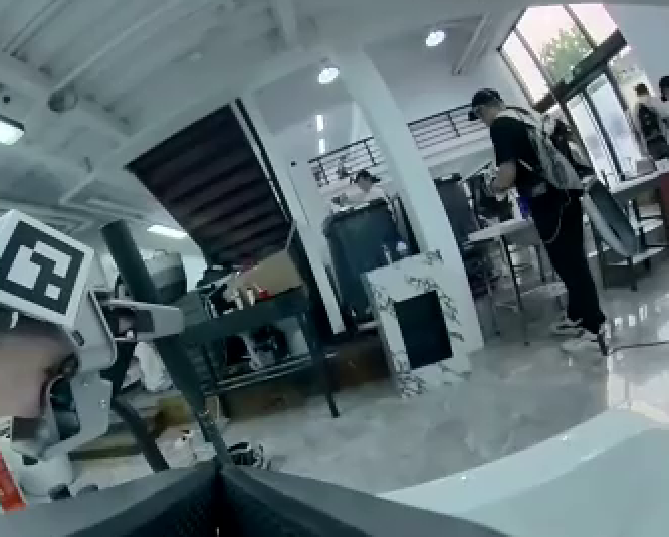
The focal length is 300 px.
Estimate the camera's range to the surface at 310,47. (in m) I'd estimate 3.713 m.
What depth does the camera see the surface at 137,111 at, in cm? Somewhere near 348.3 cm.
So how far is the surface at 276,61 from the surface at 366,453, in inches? Straight line: 172.6 in.
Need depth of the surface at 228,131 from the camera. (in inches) Depth: 177.9 in.
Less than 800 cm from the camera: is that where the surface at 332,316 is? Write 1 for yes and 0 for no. 1
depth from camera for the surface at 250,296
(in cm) The surface at 250,296 sits about 342.3 cm away.
